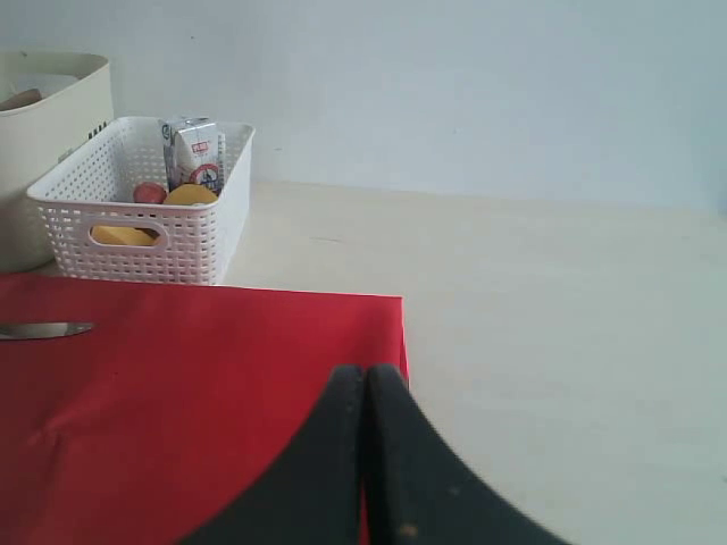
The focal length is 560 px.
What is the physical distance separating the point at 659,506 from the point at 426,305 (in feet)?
0.729

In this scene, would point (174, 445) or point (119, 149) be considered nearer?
point (174, 445)

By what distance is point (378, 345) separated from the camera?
416 millimetres

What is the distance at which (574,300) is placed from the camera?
19.97 inches

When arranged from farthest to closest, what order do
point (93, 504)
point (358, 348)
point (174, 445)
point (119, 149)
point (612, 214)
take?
point (612, 214), point (119, 149), point (358, 348), point (174, 445), point (93, 504)

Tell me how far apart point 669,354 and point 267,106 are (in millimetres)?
483

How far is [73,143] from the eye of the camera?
1.704 feet

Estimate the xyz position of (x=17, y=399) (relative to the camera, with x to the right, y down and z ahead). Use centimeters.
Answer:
(-21.9, 9.5, 36.0)

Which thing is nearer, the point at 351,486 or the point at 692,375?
the point at 351,486

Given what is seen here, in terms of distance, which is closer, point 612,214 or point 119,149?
point 119,149

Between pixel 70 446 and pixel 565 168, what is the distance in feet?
1.895

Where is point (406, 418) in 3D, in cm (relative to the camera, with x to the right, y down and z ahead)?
(0.7, 2.8, 9.2)

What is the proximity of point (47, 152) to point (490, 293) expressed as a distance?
40.2 centimetres

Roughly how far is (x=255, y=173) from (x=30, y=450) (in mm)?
438

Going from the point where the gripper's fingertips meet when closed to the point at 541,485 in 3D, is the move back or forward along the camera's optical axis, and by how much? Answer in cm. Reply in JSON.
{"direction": "forward", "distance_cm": 21.4}

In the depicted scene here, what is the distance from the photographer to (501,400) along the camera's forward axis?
1.289ft

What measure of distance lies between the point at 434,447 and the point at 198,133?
0.520 meters

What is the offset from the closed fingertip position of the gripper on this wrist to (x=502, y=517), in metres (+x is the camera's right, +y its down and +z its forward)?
(0.017, -0.001, -0.054)

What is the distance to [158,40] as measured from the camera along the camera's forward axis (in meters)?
0.629

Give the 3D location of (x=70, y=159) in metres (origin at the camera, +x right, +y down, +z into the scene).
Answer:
(-0.256, -0.080, 0.497)

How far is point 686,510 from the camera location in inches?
12.79

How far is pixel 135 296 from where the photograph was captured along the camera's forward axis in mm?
450

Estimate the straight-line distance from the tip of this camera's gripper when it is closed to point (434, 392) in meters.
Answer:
0.289

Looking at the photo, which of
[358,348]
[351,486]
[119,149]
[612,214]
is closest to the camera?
[351,486]

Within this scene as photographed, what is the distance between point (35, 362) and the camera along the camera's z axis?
1.280 feet

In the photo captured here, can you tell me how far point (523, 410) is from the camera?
0.387m

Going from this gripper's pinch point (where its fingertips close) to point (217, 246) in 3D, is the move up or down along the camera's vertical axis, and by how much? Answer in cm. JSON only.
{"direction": "up", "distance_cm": 3.4}
